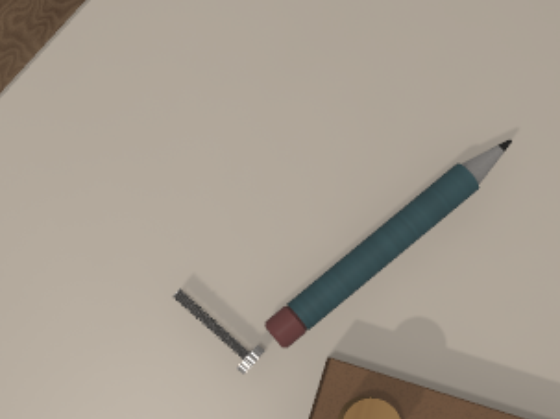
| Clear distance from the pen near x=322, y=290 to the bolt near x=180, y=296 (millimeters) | 5 |
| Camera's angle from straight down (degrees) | 9 |
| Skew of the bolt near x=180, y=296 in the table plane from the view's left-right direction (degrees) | 42 |
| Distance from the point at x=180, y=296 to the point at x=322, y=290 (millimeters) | 43 |
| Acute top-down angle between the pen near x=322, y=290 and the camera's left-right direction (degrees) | 40 |
